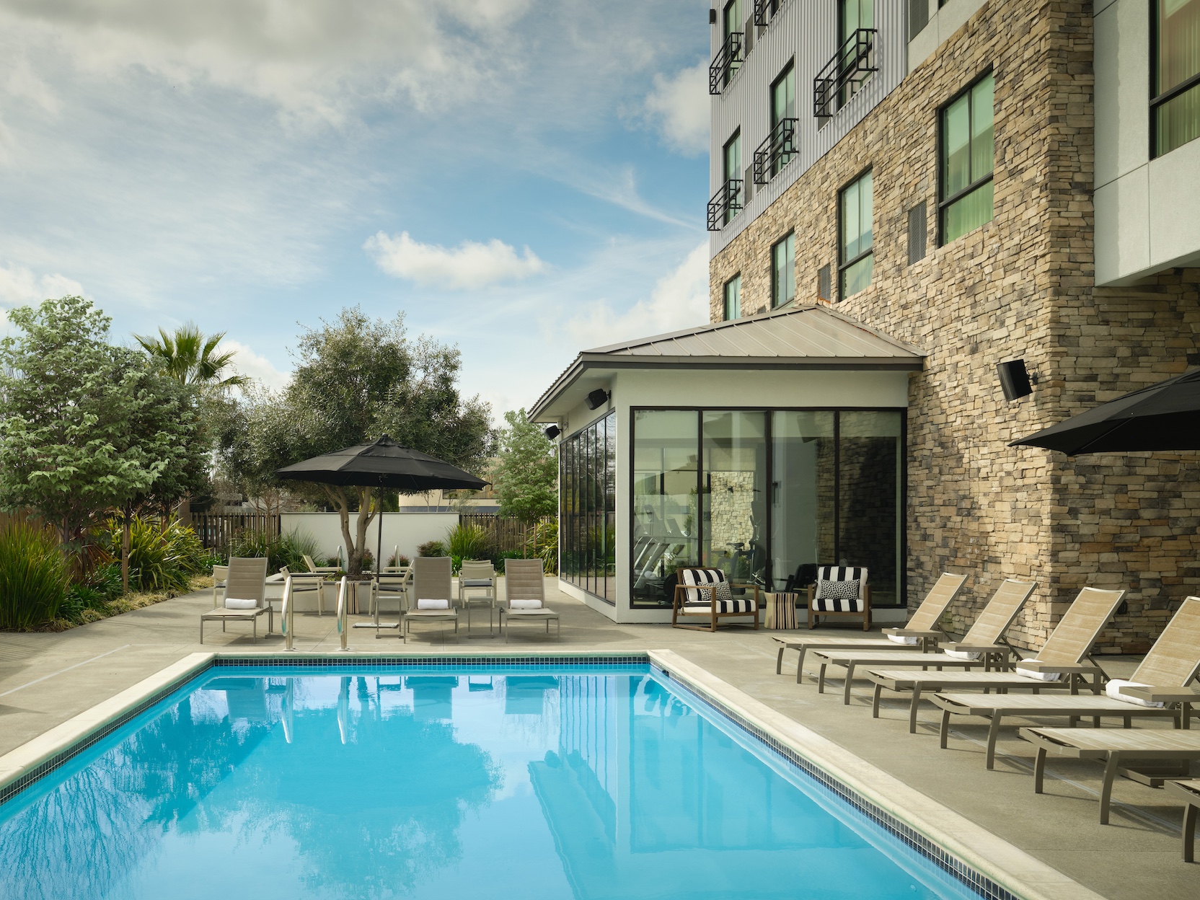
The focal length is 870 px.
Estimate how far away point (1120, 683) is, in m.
5.03
